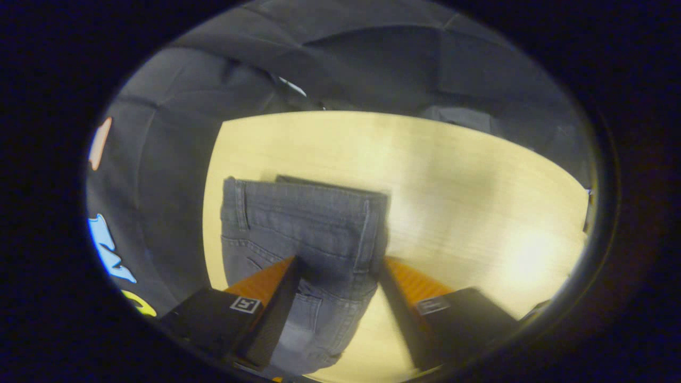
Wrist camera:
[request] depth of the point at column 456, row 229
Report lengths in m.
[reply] 0.096m
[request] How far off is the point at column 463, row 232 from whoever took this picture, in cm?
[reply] 9.4cm
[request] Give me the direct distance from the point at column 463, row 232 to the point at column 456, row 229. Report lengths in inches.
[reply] 0.3in
